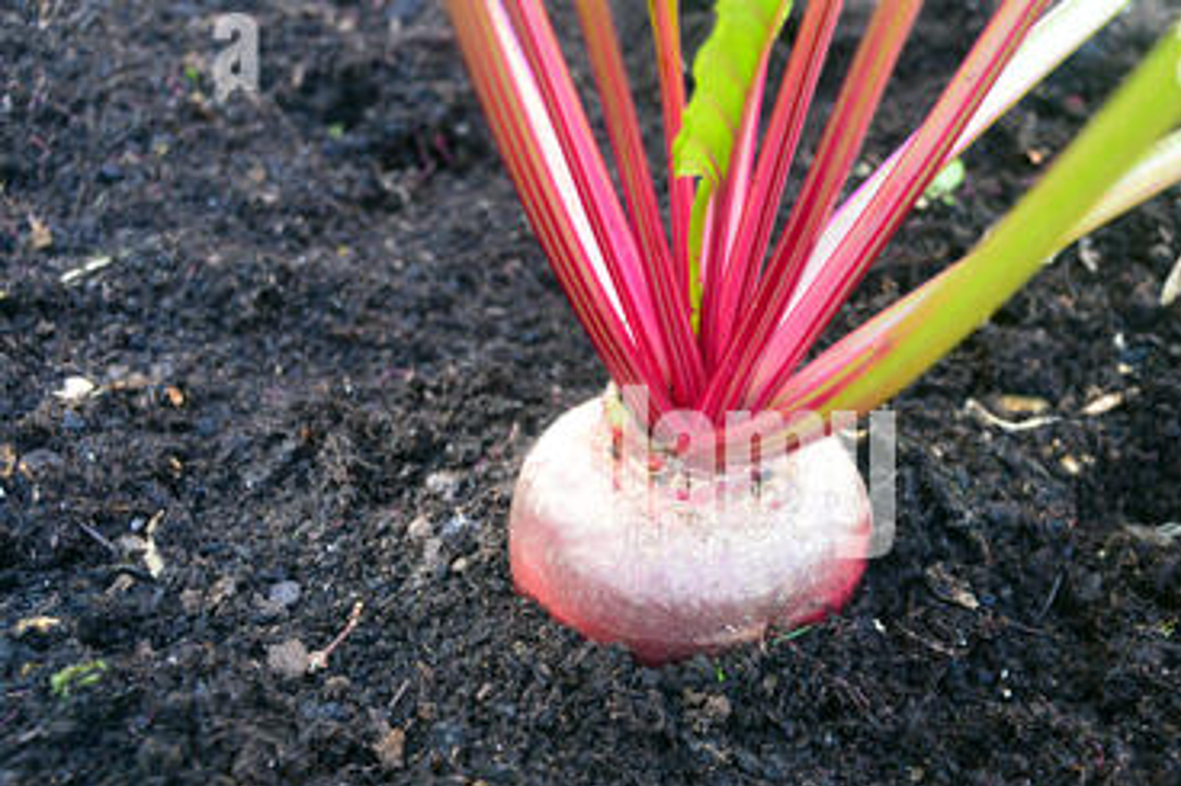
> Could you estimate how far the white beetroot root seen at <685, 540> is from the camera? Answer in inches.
Roughly 12.2 inches.
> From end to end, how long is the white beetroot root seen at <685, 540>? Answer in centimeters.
Roughly 7.0 centimeters.
